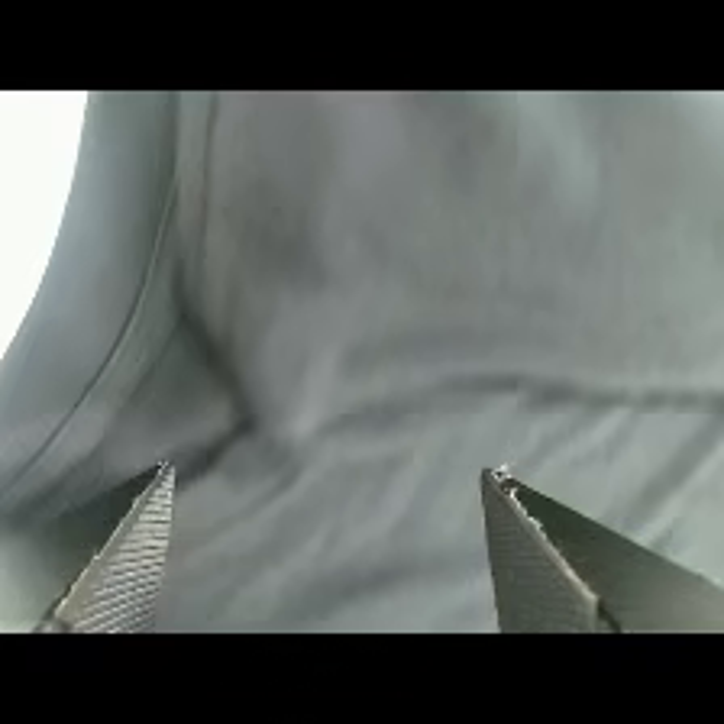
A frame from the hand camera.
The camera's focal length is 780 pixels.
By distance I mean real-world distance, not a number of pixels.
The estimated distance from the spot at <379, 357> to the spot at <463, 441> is 58 mm.
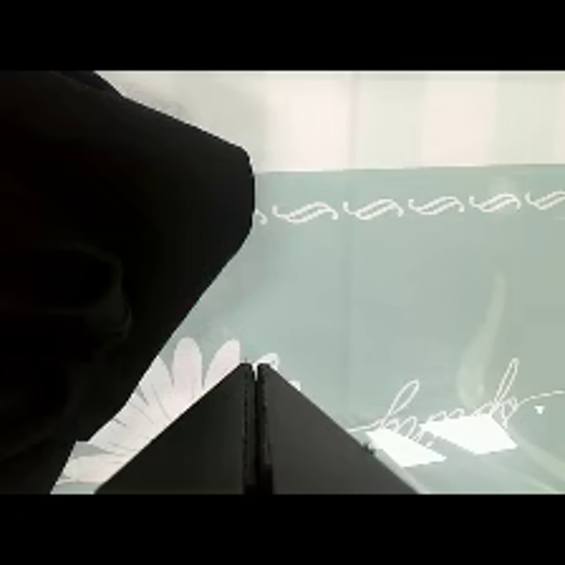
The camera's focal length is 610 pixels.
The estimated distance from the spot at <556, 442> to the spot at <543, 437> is 11 mm.
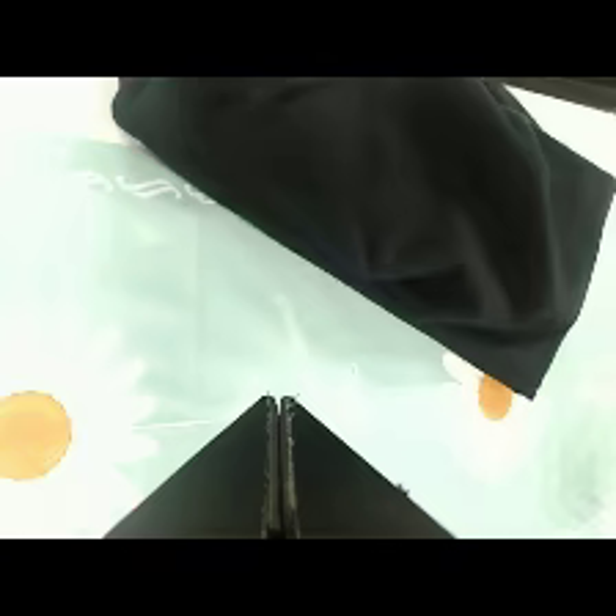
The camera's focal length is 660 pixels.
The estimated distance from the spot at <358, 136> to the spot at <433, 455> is 204 mm.
